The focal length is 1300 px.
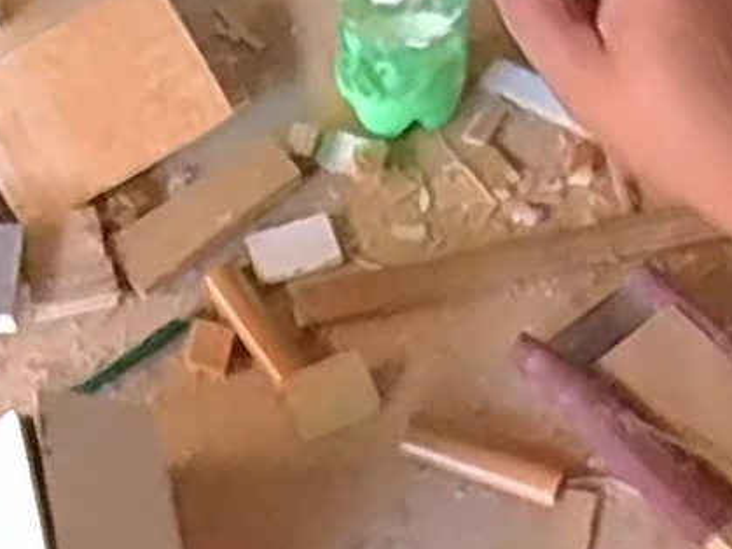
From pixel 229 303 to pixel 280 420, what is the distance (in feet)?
0.191

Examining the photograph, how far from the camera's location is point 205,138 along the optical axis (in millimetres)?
606

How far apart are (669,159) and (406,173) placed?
0.692 feet

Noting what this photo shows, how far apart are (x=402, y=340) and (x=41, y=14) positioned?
0.237 m

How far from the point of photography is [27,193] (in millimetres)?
586

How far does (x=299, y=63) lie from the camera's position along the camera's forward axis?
2.063 feet

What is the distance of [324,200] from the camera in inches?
23.38

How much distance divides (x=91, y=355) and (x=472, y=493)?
0.170m

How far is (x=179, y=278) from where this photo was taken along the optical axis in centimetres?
56.9

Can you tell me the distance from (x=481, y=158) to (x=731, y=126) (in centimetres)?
22.1

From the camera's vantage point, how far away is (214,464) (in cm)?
53.0

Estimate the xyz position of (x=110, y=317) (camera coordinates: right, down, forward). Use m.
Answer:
(-0.112, 0.019, 0.563)

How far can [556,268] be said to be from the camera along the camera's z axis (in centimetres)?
57.8

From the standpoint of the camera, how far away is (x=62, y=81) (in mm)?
598

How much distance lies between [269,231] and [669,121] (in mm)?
227

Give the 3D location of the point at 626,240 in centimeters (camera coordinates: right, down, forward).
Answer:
(11.1, -1.5, 57.2)

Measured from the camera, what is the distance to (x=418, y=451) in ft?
1.763

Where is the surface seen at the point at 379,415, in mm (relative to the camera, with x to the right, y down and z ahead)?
(5, 58, 544)
